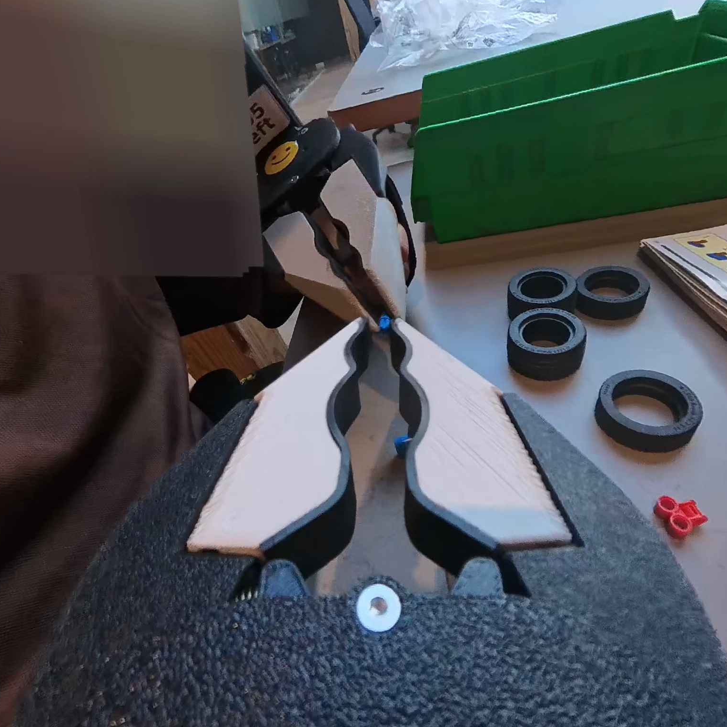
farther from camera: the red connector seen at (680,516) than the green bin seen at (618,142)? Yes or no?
No.
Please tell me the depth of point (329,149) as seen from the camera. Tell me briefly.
About 21.1 cm.
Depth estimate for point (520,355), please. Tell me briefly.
The depth is 21.9 cm.
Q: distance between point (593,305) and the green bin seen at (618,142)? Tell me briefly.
Just about 13.7 cm.
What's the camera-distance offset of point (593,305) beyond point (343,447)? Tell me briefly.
Roughly 15.8 cm.
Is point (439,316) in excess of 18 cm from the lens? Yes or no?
Yes.
